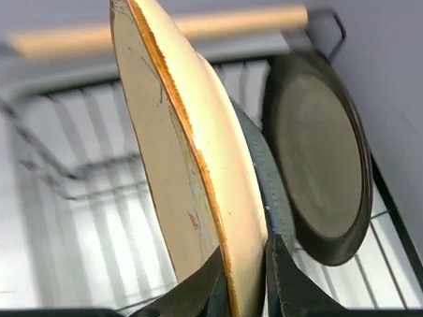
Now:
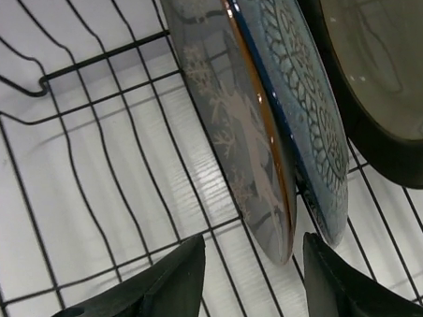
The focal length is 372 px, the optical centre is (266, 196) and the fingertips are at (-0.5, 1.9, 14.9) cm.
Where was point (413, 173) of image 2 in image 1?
[329, 256]
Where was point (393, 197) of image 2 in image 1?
[316, 272]
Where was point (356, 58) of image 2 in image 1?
[299, 185]
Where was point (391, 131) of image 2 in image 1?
[318, 231]
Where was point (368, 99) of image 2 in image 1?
[305, 211]
